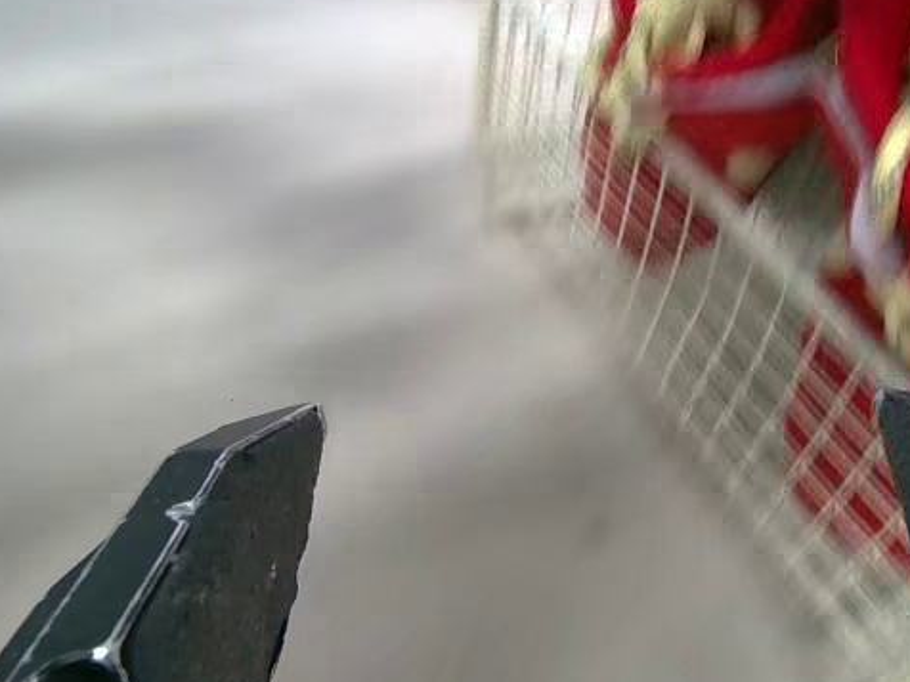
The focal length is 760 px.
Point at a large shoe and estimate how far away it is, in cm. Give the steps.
Pixel: (685, 35)
Edge pixels: (612, 29), (807, 84)
Apparent size = √((807 - 612)² + (84 - 29)²) = 203 px
Physical size ≈ 5.5 cm
Distance = focal length × physical size / apparent size = 760 × 5.5 / 203 = 20.6 cm
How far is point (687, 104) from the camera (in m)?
0.199
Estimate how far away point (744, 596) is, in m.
0.217
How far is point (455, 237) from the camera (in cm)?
30.9
